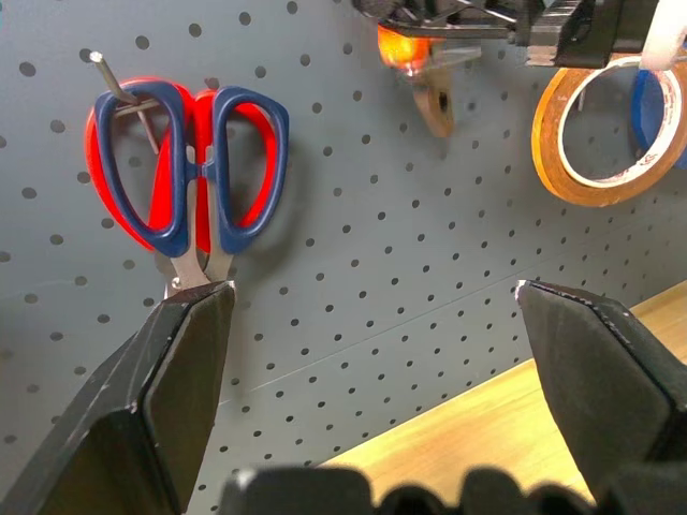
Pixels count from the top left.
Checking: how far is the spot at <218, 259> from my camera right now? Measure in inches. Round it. 8
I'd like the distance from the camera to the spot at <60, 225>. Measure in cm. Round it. 20
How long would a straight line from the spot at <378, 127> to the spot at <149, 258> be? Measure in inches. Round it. 6
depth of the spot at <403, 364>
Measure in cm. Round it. 32
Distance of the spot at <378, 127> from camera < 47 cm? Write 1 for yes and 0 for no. 1
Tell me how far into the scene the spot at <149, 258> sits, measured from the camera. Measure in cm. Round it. 22
